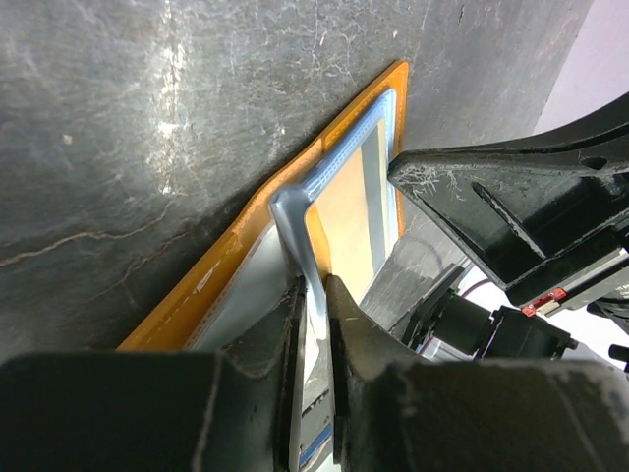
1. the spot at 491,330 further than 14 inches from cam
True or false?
True.
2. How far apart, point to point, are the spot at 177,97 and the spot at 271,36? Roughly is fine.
About 1 inch.
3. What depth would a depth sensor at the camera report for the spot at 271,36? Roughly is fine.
About 4 inches.
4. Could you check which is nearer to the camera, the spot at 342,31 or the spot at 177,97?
The spot at 177,97.
